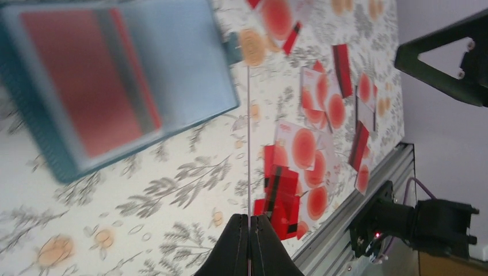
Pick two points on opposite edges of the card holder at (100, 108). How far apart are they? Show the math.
True span ≈ 14.9 cm
Opposite edges: (16, 103), (213, 14)
Span in pixels = √((213 - 16)² + (103 - 14)²) = 216 px
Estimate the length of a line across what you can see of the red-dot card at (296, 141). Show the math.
True span ≈ 5.6 cm
Opposite edges: (291, 169), (299, 126)
Span in pixels = √((299 - 291)² + (169 - 126)²) = 44 px
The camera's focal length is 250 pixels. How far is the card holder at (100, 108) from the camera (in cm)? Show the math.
Distance from the camera = focal length · true span / span in pixels = 250 · 14.9 / 216 = 17.2 cm
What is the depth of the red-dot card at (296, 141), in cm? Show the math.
Distance from the camera = focal length · true span / span in pixels = 250 · 5.6 / 44 = 31.8 cm
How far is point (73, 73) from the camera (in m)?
0.147
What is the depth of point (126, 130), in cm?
16.9
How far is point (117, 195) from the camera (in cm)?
17.8
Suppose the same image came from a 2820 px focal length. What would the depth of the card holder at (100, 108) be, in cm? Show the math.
Distance from the camera = focal length · true span / span in pixels = 2820 · 14.9 / 216 = 194.5 cm
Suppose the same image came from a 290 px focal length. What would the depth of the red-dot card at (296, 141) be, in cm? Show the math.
Distance from the camera = focal length · true span / span in pixels = 290 · 5.6 / 44 = 36.9 cm
